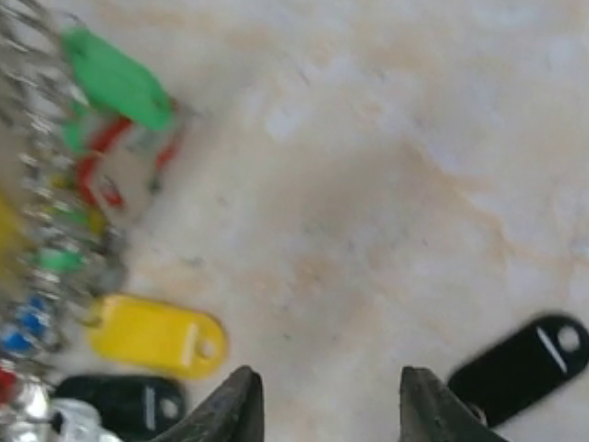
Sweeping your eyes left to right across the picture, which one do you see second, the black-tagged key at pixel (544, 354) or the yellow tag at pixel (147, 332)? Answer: the black-tagged key
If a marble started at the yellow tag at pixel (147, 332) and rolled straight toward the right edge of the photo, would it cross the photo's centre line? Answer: yes
